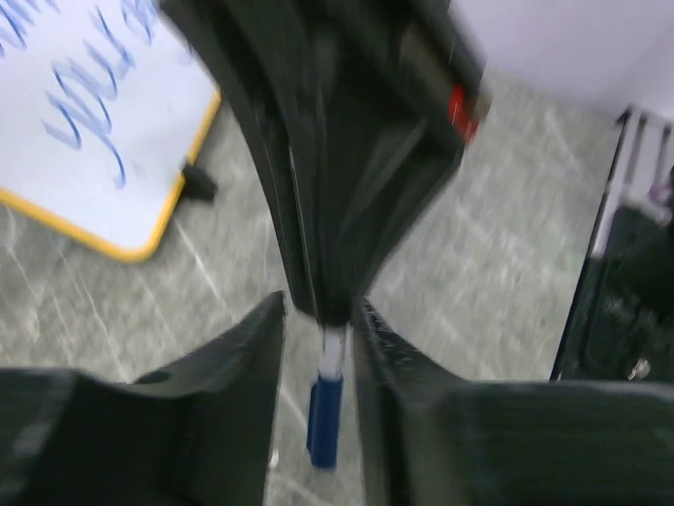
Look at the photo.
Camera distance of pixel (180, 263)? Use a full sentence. From the viewpoint of this photo, pixel (180, 263) is 30.2 centimetres away.
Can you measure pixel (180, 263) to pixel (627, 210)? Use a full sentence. The estimated distance from pixel (627, 210) to pixel (180, 263) is 40.9 centimetres.
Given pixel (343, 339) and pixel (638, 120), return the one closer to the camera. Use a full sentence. Pixel (343, 339) and pixel (638, 120) differ in depth, and the closer of them is pixel (343, 339).
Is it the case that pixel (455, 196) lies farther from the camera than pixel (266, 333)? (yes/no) yes
